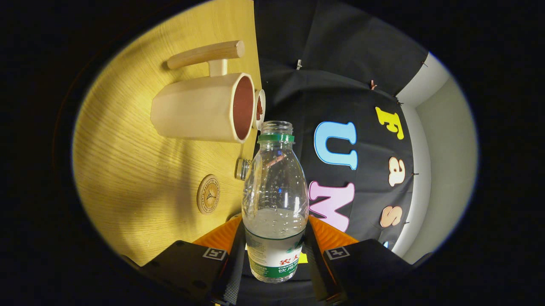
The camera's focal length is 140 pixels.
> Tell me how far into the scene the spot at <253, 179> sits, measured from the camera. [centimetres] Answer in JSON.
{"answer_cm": 10.6}
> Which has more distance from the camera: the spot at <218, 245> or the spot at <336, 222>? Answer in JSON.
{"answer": "spot at <336, 222>"}
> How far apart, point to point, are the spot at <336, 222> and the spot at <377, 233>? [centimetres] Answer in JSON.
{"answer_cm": 42.2}
